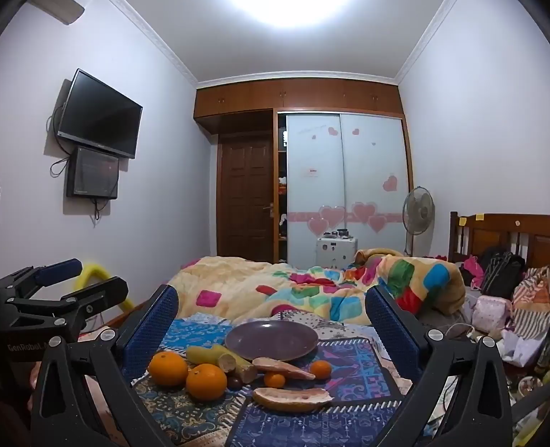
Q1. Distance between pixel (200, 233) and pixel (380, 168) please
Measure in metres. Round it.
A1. 2.30 metres

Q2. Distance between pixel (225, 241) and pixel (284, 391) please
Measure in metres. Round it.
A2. 2.87 metres

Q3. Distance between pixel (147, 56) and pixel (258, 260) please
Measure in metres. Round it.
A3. 2.74 metres

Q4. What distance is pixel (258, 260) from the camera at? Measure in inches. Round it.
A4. 116 inches

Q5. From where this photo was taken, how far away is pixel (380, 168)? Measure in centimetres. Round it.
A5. 218 centimetres

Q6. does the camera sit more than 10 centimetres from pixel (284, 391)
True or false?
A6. True

